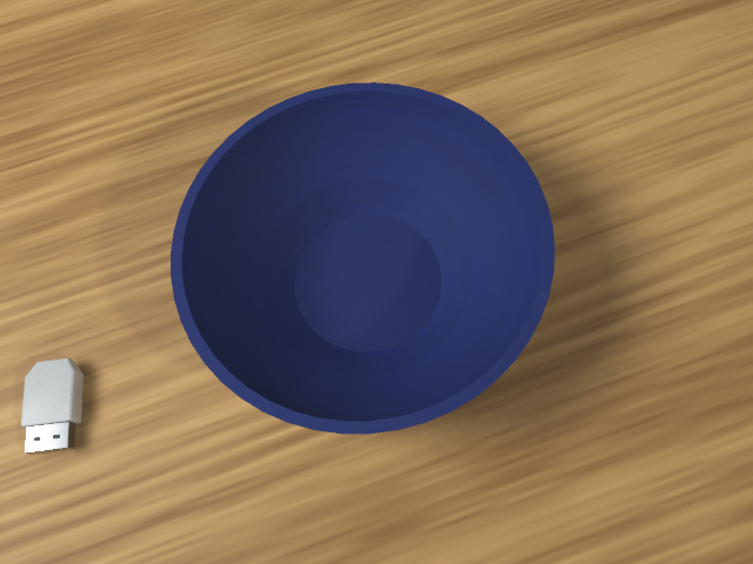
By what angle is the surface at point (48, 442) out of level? about 0 deg
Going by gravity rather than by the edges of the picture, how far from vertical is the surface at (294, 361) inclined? about 45 deg
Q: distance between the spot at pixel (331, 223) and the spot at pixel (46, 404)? about 13.8 cm
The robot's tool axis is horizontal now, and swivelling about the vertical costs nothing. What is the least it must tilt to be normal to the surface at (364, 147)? about 42 deg
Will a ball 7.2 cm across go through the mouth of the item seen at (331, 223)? yes
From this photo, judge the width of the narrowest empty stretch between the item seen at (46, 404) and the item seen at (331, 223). about 6.6 cm
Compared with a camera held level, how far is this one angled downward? about 68 deg
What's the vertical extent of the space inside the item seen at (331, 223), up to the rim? about 4.1 cm
